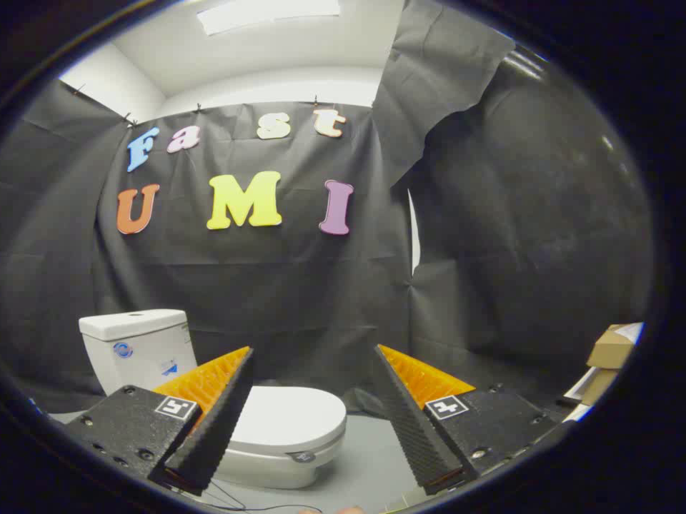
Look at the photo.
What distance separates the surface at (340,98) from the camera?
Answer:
Estimated at 48.5 inches.
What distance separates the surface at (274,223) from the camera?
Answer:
Estimated at 41.4 inches.
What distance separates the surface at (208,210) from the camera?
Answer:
Estimated at 39.1 inches.
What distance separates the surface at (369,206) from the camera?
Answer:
Estimated at 45.0 inches.
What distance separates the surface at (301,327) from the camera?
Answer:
Estimated at 42.9 inches.
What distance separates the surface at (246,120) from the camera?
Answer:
Estimated at 42.1 inches.
